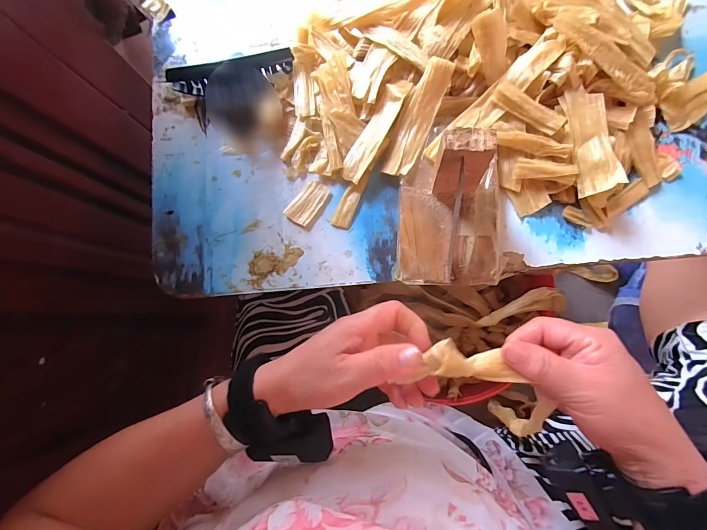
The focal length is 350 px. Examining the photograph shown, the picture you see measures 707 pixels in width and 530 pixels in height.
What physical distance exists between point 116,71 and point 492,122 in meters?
0.413

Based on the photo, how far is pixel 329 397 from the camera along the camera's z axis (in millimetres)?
238

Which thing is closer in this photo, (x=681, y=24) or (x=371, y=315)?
(x=371, y=315)

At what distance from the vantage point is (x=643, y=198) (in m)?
0.320

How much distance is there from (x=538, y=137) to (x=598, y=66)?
73mm

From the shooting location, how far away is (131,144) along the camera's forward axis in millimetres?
419

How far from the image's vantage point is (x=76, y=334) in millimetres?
408

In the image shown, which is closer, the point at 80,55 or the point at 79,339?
the point at 80,55

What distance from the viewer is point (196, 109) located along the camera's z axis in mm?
361

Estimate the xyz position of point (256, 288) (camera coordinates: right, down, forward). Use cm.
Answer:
(-9.4, 2.3, 33.4)

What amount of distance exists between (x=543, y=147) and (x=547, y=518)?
344 millimetres

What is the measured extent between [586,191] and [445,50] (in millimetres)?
177

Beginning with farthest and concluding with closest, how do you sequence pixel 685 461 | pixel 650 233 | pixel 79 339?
pixel 79 339, pixel 650 233, pixel 685 461

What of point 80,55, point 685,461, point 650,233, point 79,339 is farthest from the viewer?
point 79,339

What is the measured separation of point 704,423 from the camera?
289 millimetres

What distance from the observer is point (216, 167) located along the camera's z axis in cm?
35.1

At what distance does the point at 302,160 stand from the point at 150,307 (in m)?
0.374

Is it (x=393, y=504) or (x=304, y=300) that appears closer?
(x=393, y=504)

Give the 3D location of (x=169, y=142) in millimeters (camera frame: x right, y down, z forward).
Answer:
(-191, -128, 359)

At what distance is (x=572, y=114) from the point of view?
0.301 m

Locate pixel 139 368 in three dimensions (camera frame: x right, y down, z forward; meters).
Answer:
(-0.328, 0.159, 0.530)

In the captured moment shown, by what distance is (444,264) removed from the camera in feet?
1.010

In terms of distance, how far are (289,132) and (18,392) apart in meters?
0.375
